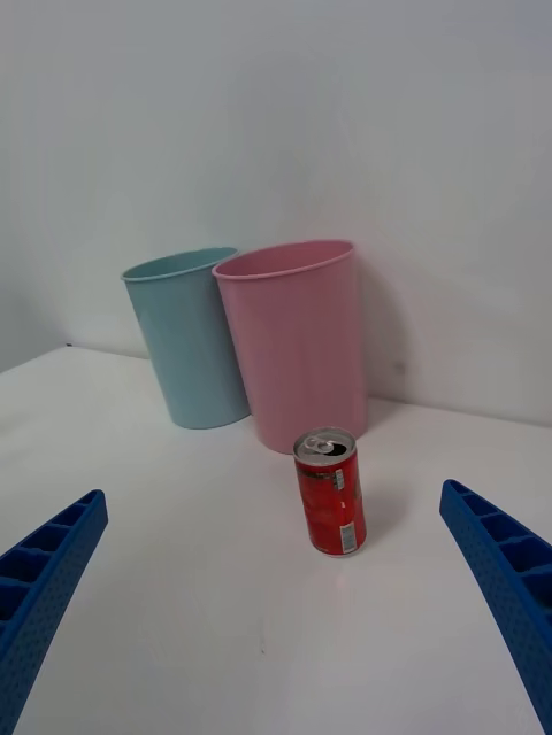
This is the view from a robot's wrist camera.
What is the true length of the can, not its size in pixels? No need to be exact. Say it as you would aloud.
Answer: eleven centimetres
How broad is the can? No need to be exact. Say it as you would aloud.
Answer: five centimetres
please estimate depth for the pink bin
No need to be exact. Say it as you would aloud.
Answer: forty-eight centimetres
